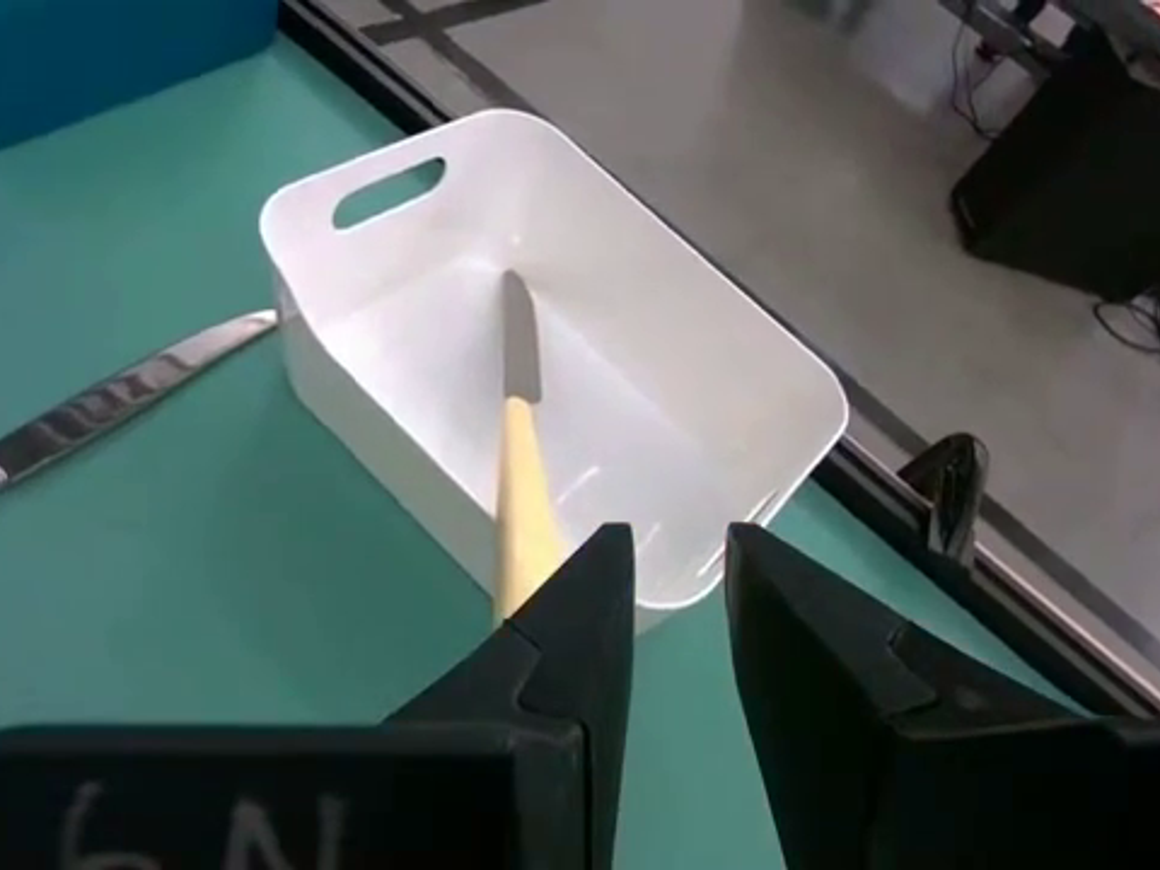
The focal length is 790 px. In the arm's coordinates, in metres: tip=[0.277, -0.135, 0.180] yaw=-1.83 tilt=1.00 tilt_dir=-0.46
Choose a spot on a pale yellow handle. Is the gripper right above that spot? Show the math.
Pale yellow handle: at (525, 523)
Spot straight below the gripper: (482, 808)
Offset right in the picture ≈ -0.005 m (measured parallel to the ground, though from here the point appears right of the landing spot)
Offset up in the picture ≈ 0.068 m
Picture right, in the arm's axes = (cos(yaw), sin(yaw)) = (cos(-1.83), sin(-1.83)) = (-0.256, -0.967)
Picture up, in the arm's axes = (-sin(yaw), cos(yaw)) = (0.967, -0.256)
Move = offset right * picture right + offset up * picture up = -0.005 * (-0.256, -0.967) + 0.068 * (0.967, -0.256) = (0.067, -0.013) m
Target = tip + move = (0.277, -0.135) + (0.067, -0.013) = (0.344, -0.148) m
Length of the move = sqrt(0.067^2 + (-0.013)^2) = 0.068 m
Lined up (within 0.02 m)? 0.068 >= 0.02, so no
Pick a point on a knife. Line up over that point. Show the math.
Knife: at (124, 395)
Spot straight below the gripper: (482, 808)
Offset right in the picture ≈ -0.146 m
Offset up in the picture ≈ 0.130 m
Picture right, in the arm's axes = (cos(yaw), sin(yaw)) = (cos(-1.83), sin(-1.83)) = (-0.256, -0.967)
Picture up, in the arm's axes = (-sin(yaw), cos(yaw)) = (0.967, -0.256)
Move = offset right * picture right + offset up * picture up = -0.146 * (-0.256, -0.967) + 0.130 * (0.967, -0.256) = (0.163, 0.108) m
Target = tip + move = (0.277, -0.135) + (0.163, 0.108) = (0.440, -0.027) m
Length of the move = sqrt(0.163^2 + 0.108^2) = 0.196 m
Lined up to begin with (within 0.02 m)? 0.196 >= 0.02, so no
